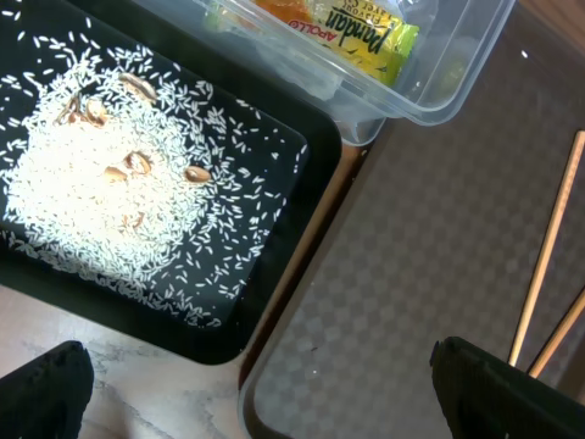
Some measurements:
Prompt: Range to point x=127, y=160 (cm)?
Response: 27 cm.

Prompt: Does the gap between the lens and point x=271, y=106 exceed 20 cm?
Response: Yes.

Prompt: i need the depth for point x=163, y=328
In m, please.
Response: I'd estimate 0.28 m.

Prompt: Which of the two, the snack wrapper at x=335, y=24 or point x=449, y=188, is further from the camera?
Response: Point x=449, y=188 sits farther back.

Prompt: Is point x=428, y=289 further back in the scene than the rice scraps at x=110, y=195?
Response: Yes.

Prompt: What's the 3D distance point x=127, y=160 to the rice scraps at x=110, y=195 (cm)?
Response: Estimated: 3 cm.

